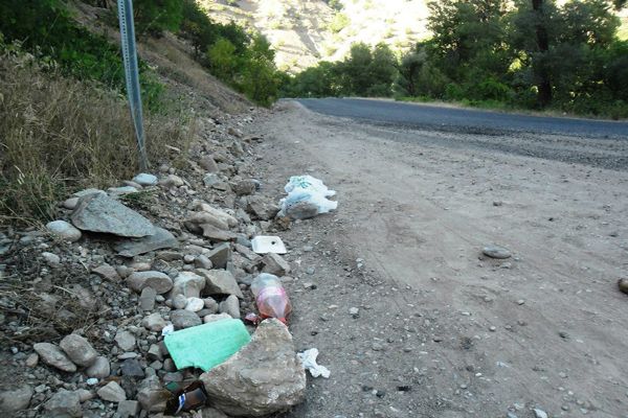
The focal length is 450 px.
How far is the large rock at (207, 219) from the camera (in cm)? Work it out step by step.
Edge pixels: (185, 219), (228, 224)
Real span ~ 34.2 cm
Apparent span = sqrt((228 - 185)**2 + (224 - 219)**2) = 43 px
Depth = focal length * real span / apparent span = 450 * 34.2 / 43 = 357.9 cm
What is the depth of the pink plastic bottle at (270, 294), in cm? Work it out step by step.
Edge pixels: (267, 273), (283, 322)
Real span ~ 31.6 cm
Apparent span = sqrt((283 - 267)**2 + (322 - 273)**2) = 52 px
Depth = focal length * real span / apparent span = 450 * 31.6 / 52 = 273.5 cm
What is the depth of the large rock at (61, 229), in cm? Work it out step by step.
Edge pixels: (47, 223), (79, 238)
Real span ~ 20.9 cm
Apparent span = sqrt((79 - 47)**2 + (238 - 223)**2) = 35 px
Depth = focal length * real span / apparent span = 450 * 20.9 / 35 = 268.7 cm
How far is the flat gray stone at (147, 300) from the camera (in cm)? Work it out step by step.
Edge pixels: (148, 286), (148, 311)
Real span ~ 13.8 cm
Apparent span = 311 - 286 = 25 px
Depth = focal length * real span / apparent span = 450 * 13.8 / 25 = 248.4 cm
